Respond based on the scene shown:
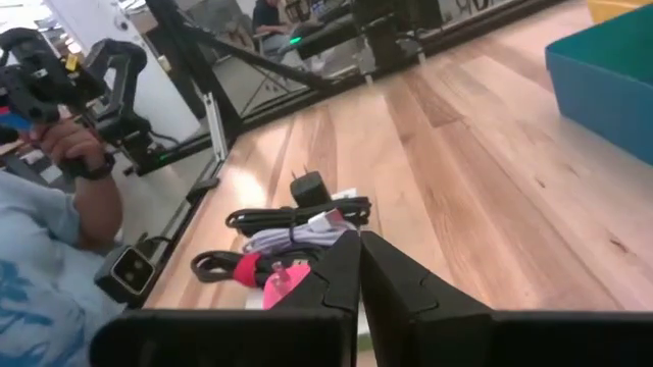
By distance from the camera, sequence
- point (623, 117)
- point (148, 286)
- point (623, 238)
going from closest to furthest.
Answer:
point (623, 238)
point (623, 117)
point (148, 286)

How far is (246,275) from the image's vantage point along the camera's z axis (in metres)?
0.27

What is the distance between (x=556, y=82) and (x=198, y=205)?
0.49 m

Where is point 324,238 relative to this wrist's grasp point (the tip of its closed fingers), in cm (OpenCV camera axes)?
(-1.3, 2.3, 15.6)

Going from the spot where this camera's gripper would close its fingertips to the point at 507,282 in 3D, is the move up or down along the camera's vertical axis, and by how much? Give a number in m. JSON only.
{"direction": "down", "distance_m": 0.046}

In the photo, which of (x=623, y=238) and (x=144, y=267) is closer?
(x=623, y=238)

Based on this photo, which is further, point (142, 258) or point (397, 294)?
point (142, 258)

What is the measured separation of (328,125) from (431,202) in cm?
29.7

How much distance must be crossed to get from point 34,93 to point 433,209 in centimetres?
65.5

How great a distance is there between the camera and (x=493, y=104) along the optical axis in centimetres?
40.3

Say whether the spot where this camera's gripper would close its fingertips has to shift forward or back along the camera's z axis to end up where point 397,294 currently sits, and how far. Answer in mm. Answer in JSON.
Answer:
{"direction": "back", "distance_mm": 43}

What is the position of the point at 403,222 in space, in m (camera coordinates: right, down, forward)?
(0.069, 0.034, 0.303)

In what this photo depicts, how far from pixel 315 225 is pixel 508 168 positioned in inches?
7.26

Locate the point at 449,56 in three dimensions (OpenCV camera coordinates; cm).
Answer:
(21.8, -23.2, 59.4)

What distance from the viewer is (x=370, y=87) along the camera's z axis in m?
0.63

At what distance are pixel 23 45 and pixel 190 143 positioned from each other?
0.32 m

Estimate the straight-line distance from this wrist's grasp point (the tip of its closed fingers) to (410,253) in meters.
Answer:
0.17

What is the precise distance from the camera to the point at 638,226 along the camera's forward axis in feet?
0.69

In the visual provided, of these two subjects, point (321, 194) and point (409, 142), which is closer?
point (321, 194)

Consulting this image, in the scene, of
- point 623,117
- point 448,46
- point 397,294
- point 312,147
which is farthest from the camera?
point 448,46

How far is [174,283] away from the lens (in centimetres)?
37.3

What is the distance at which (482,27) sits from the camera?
0.61m

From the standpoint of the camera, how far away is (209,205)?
0.51 metres

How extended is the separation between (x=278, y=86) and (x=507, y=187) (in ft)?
1.81

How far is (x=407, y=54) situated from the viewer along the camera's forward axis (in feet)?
2.09

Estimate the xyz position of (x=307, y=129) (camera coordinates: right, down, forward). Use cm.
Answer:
(-3.6, -9.8, 58.8)

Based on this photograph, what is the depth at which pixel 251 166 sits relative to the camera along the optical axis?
0.56m
